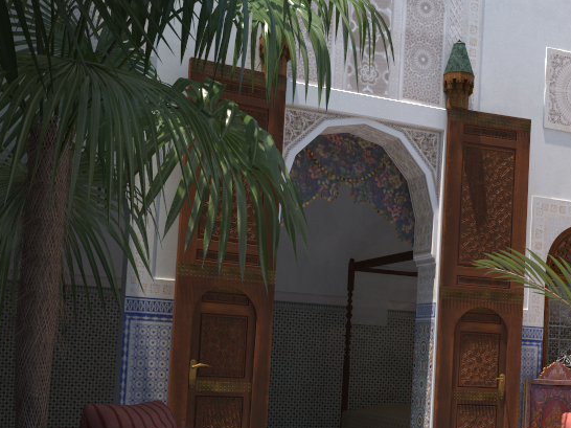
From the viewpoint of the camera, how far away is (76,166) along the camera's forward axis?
2.74m

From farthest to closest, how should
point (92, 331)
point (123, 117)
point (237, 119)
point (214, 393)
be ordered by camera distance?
point (92, 331), point (214, 393), point (237, 119), point (123, 117)

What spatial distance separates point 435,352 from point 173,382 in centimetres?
167

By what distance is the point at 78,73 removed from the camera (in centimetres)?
297

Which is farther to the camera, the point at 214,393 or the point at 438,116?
the point at 438,116

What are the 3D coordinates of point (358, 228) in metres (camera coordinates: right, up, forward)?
(0.68, -0.14, 8.58)

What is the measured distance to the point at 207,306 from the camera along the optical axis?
511 cm

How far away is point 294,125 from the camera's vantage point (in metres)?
5.53

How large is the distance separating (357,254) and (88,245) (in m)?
3.94

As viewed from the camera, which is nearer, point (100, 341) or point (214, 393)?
point (214, 393)

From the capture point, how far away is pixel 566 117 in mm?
6157

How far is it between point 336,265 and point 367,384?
115 centimetres

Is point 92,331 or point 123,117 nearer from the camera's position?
point 123,117

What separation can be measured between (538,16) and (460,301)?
6.70 feet

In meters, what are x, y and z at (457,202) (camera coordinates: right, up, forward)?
(1.08, 0.07, 5.71)

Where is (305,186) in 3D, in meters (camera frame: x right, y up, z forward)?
(0.13, 0.17, 5.80)

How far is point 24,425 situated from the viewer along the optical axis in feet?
12.0

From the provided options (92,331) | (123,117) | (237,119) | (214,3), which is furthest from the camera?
(92,331)

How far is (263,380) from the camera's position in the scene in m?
5.17

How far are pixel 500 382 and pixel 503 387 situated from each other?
0.13 ft

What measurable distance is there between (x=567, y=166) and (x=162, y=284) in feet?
9.36

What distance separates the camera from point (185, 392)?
4986 millimetres

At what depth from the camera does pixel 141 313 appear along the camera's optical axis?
5.08 metres
